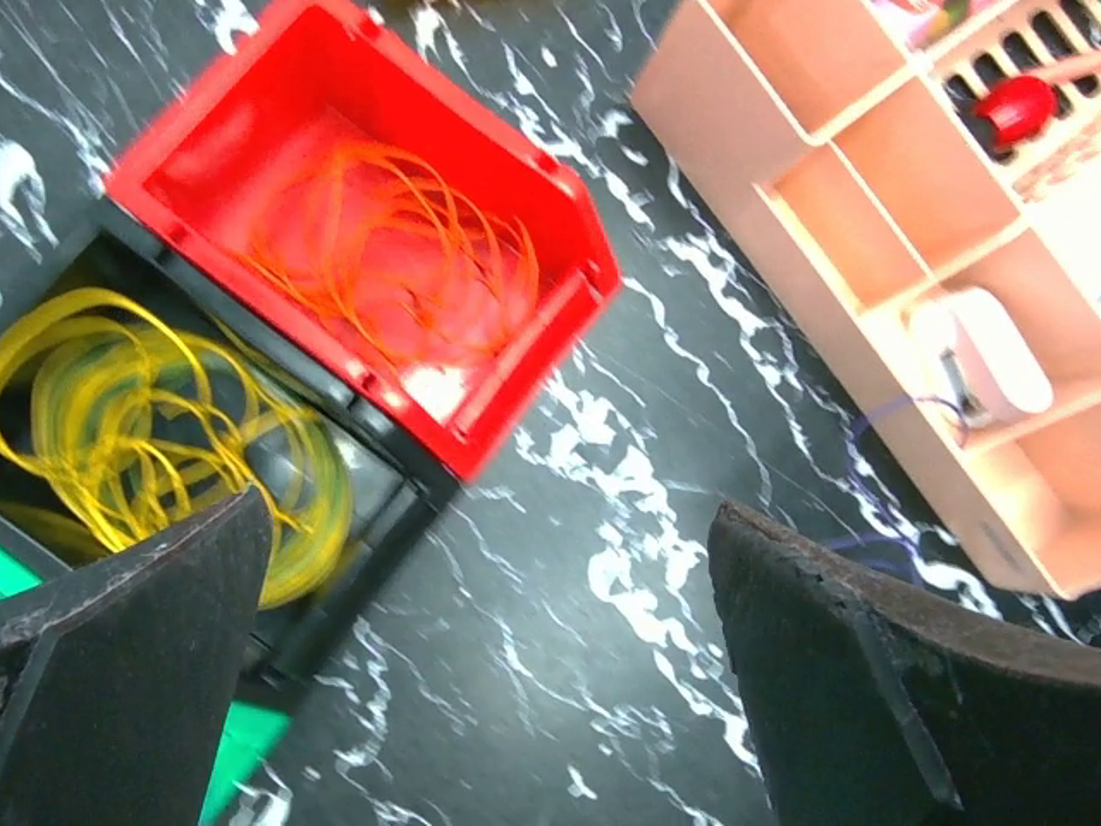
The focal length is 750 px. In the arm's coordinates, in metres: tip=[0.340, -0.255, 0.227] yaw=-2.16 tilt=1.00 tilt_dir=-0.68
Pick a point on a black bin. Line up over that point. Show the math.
Black bin: at (295, 465)
Where the gripper would land: (429, 508)
Gap right in the image ≈ -0.061 m
Gap up in the image ≈ 0.019 m
Image right, in the arm's axes = (cos(yaw), sin(yaw)) = (cos(-2.16), sin(-2.16)) = (-0.556, -0.831)
Image up, in the arm's axes = (-sin(yaw), cos(yaw)) = (0.831, -0.556)
Move = gap right · image right + gap up · image up = -0.061 · (-0.556, -0.831) + 0.019 · (0.831, -0.556) = (0.050, 0.040) m
New position = tip + move = (0.340, -0.255) + (0.050, 0.040) = (0.390, -0.215) m
Length of the move = √(0.050² + 0.040²) = 0.064 m
Lined up already (within 0.02 m)? 0.064 ≥ 0.02, so no
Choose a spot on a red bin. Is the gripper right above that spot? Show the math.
Red bin: at (363, 224)
Where the gripper would land: (429, 508)
Gap right in the image ≈ -0.033 m
Gap up in the image ≈ 0.136 m
Image right, in the arm's axes = (cos(yaw), sin(yaw)) = (cos(-2.16), sin(-2.16)) = (-0.556, -0.831)
Image up, in the arm's axes = (-sin(yaw), cos(yaw)) = (0.831, -0.556)
Move = gap right · image right + gap up · image up = -0.033 · (-0.556, -0.831) + 0.136 · (0.831, -0.556) = (0.131, -0.048) m
New position = tip + move = (0.340, -0.255) + (0.131, -0.048) = (0.471, -0.303) m
Length of the move = √(0.131² + (-0.048)²) = 0.140 m
Lined up (within 0.02 m)? 0.140 ≥ 0.02, so no
